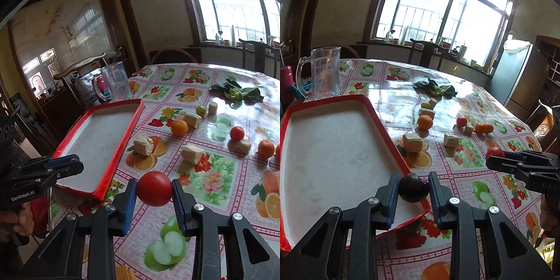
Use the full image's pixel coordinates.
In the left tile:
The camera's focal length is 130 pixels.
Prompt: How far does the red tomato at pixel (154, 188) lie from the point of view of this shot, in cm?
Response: 10.3 centimeters.

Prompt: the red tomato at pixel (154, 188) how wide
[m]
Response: 0.032 meters.

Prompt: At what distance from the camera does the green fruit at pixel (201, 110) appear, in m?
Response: 0.288 meters.

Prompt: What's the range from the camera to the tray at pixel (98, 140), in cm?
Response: 32.5 centimeters.

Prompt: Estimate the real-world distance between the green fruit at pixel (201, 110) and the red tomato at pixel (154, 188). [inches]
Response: 9.8 inches.

